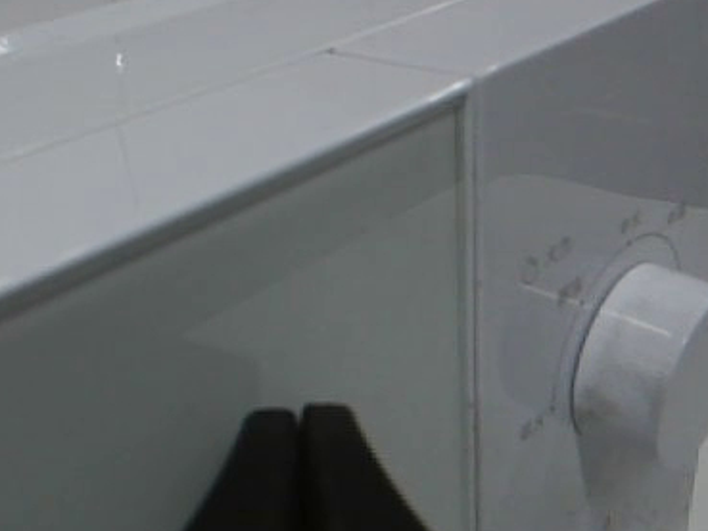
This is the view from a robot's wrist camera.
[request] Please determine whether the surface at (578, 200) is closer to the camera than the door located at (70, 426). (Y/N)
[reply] N
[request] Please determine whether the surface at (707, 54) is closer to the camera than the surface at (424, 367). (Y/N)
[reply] N
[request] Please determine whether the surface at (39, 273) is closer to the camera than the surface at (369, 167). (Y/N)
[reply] Y
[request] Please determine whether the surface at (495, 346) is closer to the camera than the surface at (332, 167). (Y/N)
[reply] N
